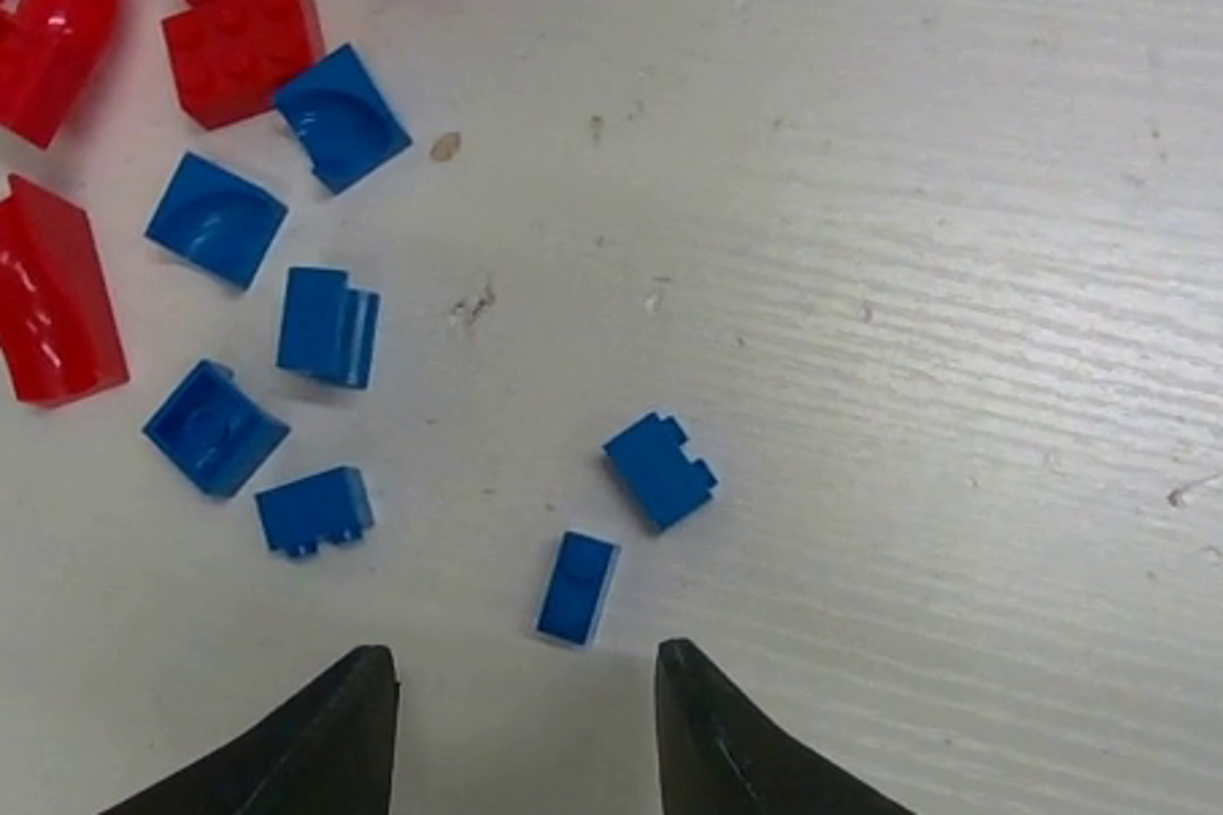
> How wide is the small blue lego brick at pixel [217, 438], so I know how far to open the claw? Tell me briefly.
1.7 centimetres or so.
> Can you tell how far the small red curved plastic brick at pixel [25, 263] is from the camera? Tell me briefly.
Roughly 17.1 centimetres from the viewpoint.
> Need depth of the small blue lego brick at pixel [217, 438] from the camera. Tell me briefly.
The small blue lego brick at pixel [217, 438] sits about 17.0 centimetres away.
